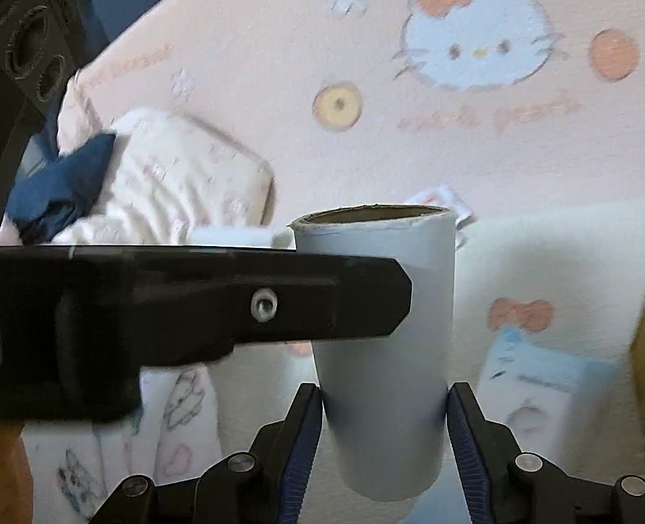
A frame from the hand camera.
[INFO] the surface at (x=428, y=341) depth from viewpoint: 94 millimeters.
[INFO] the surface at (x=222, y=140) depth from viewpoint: 534 millimeters.
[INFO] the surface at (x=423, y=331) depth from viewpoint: 93 millimeters.
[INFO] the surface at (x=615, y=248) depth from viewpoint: 259 millimeters.
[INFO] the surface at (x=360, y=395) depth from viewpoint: 100 millimeters.
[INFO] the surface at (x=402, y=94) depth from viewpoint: 414 millimeters.
